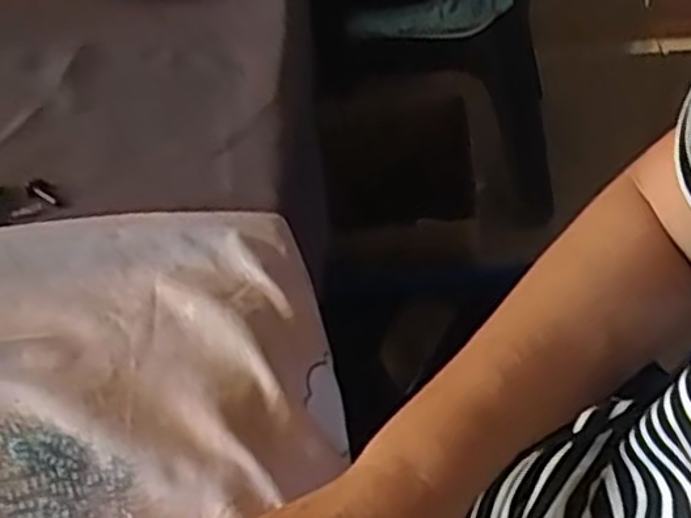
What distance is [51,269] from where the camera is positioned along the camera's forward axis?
0.572m

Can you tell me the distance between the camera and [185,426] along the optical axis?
0.478 m

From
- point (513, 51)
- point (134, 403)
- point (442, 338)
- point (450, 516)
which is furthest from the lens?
point (513, 51)

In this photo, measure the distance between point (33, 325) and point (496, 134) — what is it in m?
0.739

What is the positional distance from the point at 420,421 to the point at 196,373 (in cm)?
18.0

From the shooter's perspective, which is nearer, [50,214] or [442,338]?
[50,214]

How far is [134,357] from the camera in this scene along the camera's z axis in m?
0.523

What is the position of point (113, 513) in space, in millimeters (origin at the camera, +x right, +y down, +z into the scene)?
(-114, 127, 447)

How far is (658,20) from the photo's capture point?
2161 millimetres

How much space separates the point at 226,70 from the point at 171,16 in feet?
0.225

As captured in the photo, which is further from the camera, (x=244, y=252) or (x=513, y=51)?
(x=513, y=51)

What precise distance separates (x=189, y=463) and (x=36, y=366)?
11.7 cm

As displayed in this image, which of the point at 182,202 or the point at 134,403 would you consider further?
the point at 182,202

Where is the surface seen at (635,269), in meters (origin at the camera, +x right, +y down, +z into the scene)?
(0.136, 0.005, 0.401)

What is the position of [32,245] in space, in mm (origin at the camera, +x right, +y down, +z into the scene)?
(-196, -7, 584)

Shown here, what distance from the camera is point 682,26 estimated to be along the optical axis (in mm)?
2205

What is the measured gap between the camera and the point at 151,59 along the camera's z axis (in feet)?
2.438

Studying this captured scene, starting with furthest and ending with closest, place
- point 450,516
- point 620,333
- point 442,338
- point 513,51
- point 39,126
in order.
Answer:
point 513,51, point 442,338, point 39,126, point 620,333, point 450,516

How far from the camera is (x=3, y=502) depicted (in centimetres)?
45.7

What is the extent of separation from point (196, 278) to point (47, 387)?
0.107 metres

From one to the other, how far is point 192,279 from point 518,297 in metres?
0.228

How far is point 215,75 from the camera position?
29.28 inches

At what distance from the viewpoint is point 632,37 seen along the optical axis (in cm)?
215.3
